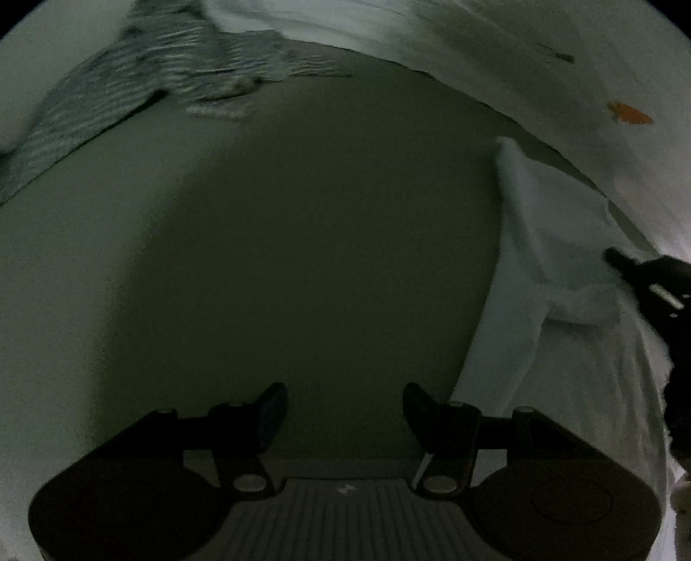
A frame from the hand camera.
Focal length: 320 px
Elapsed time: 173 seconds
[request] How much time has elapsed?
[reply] 173 seconds have elapsed.
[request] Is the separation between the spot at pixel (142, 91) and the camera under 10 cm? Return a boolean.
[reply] False
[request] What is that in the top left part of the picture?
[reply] A grey striped cloth
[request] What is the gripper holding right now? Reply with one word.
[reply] Nothing
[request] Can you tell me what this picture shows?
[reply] A dim view from above an open black gripper shows a dark greenish-grey surface with pale and striped fabric lying around its edges.
